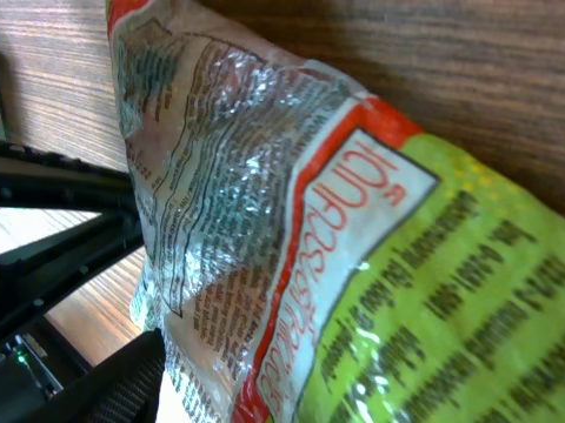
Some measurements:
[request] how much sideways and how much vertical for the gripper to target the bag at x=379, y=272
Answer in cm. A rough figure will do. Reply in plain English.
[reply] Shift 2 centimeters right and 4 centimeters up.
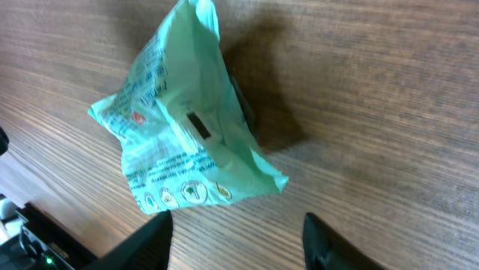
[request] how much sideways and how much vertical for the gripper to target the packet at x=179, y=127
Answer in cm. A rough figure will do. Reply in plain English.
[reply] Shift 2 centimeters left and 4 centimeters up.
